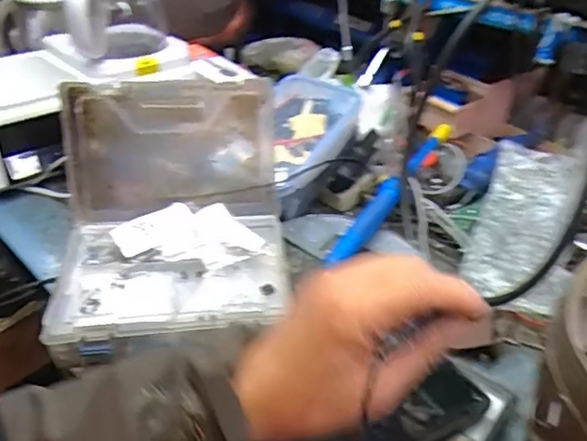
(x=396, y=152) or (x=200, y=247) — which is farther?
(x=396, y=152)

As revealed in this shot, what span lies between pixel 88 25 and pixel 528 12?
1.819 feet

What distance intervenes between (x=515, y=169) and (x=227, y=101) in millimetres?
334

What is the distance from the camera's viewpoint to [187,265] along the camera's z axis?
0.587 m

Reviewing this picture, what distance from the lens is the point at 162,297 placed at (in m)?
0.554

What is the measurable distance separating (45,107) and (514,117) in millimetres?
691

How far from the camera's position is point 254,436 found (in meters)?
0.313

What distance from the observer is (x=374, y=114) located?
0.871 m

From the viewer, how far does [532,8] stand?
0.642m

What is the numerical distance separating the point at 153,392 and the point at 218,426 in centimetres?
5.4

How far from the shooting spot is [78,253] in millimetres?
607

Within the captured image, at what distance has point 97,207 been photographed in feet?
2.164

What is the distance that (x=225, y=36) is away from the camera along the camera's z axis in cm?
98.2

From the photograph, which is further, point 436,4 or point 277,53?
point 277,53

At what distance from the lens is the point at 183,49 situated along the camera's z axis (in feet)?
2.748

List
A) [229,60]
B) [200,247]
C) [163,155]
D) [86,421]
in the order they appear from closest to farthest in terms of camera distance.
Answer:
1. [86,421]
2. [200,247]
3. [163,155]
4. [229,60]

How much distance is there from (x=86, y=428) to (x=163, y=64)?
1.995 feet

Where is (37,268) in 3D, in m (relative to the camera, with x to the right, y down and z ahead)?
(-0.306, 0.057, 0.682)

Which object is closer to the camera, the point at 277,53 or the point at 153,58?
the point at 153,58

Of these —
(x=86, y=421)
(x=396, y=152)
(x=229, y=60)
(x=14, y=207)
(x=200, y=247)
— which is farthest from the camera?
(x=229, y=60)

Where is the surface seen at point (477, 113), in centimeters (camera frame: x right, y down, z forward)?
(29.2, -16.9, 88.0)

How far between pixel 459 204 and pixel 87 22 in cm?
54.8

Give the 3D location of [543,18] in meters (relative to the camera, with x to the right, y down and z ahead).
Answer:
(0.290, -0.234, 0.641)
